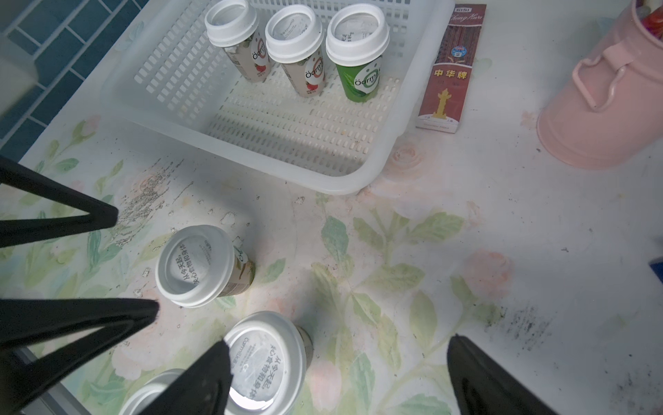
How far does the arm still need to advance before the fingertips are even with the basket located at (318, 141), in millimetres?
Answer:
263
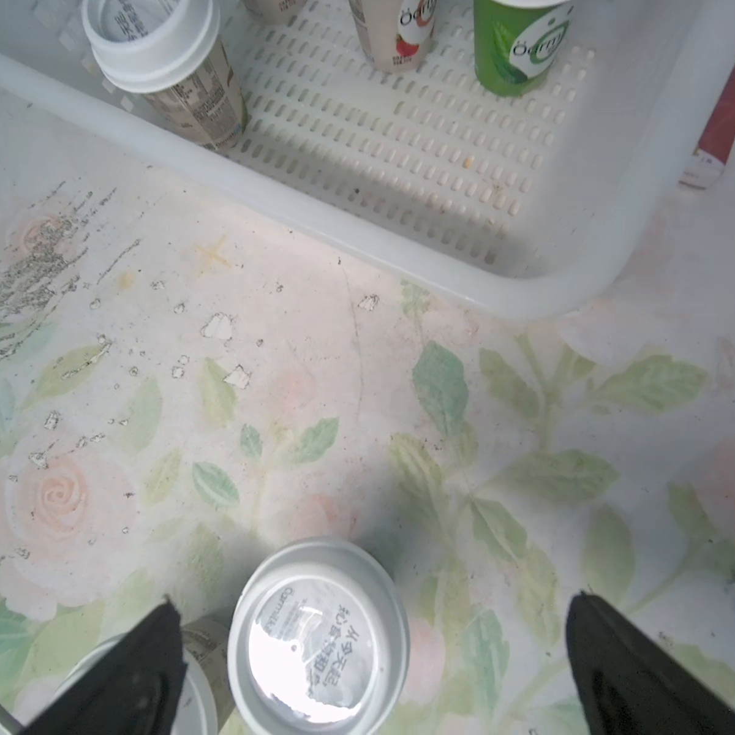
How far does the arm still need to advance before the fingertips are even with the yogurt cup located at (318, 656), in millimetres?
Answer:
38
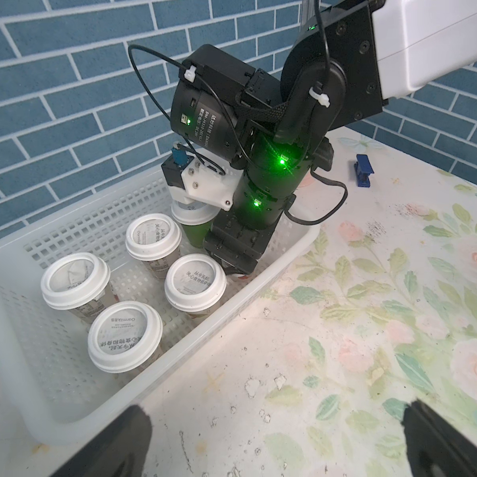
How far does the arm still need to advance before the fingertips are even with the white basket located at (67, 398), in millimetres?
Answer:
106
